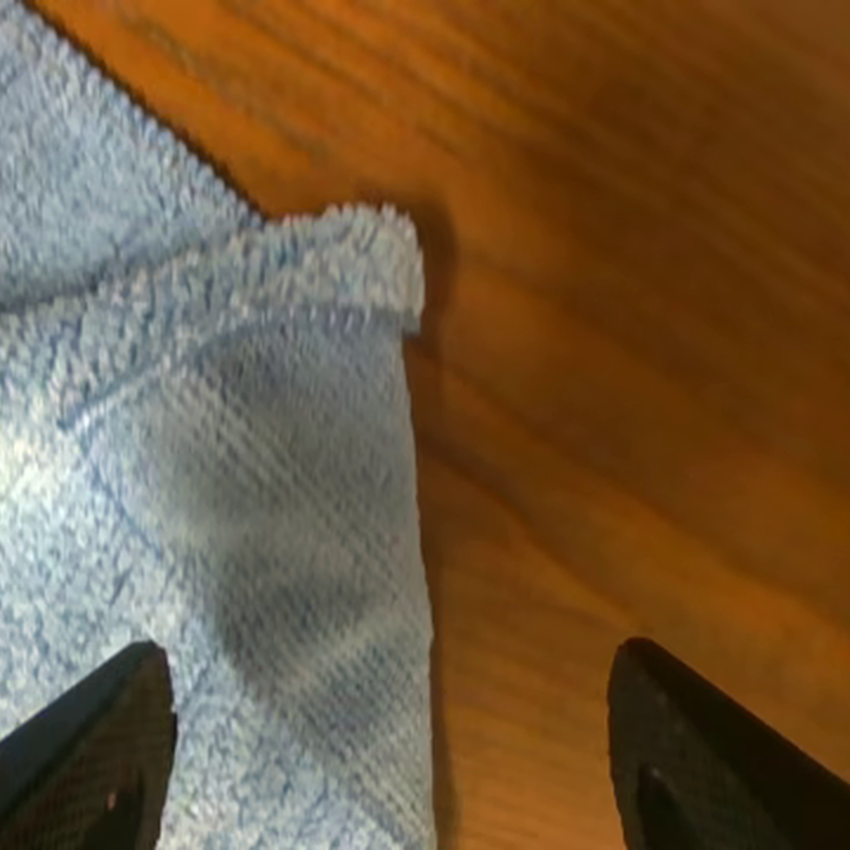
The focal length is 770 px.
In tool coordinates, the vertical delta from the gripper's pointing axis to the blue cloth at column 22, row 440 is 2.2 cm up.
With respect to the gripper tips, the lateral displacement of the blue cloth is 5.3 cm to the left.
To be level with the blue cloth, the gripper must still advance 2.9 cm.
